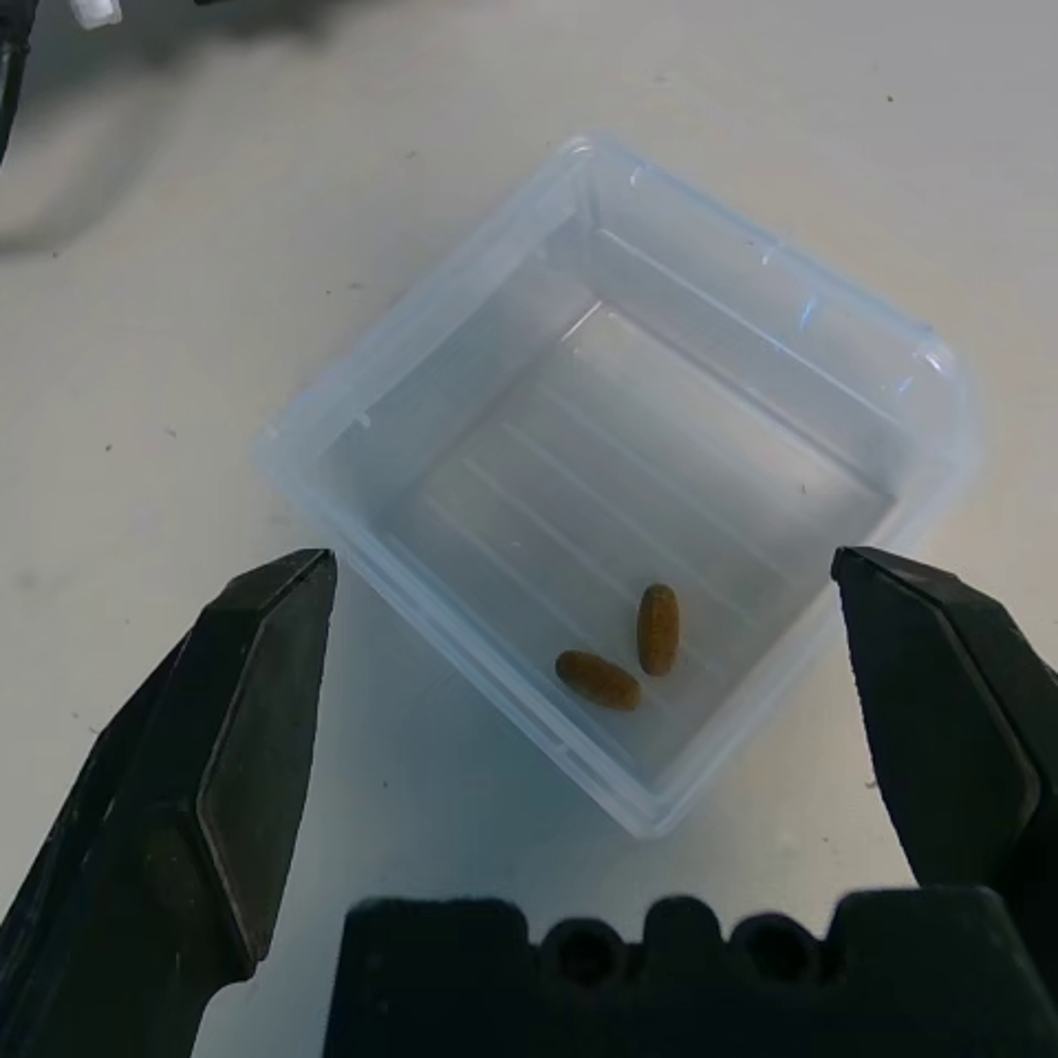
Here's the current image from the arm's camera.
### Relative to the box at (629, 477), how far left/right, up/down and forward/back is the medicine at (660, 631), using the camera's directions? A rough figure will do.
right 0 cm, down 3 cm and back 2 cm

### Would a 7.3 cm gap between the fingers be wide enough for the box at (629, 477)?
nope

